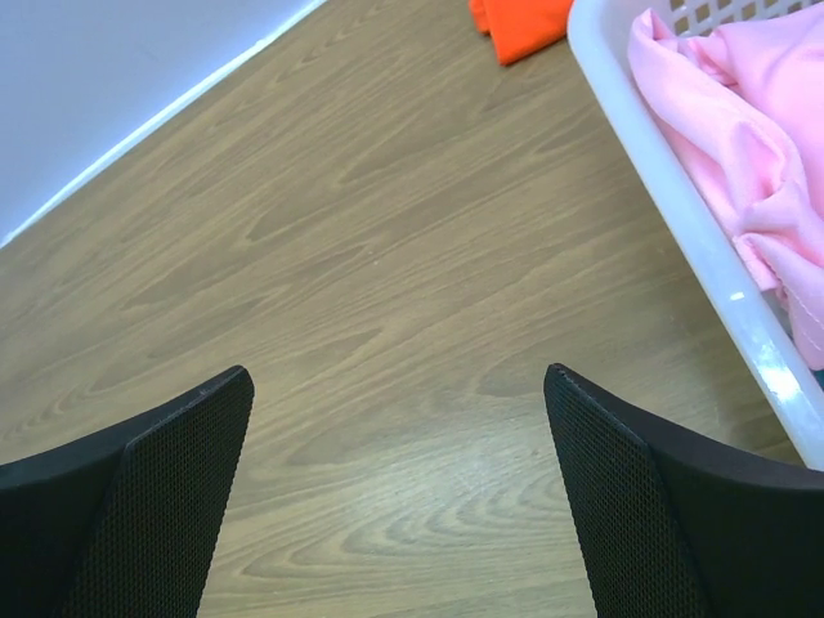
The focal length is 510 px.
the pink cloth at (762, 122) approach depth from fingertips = 8 centimetres.
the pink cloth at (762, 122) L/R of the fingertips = Right.
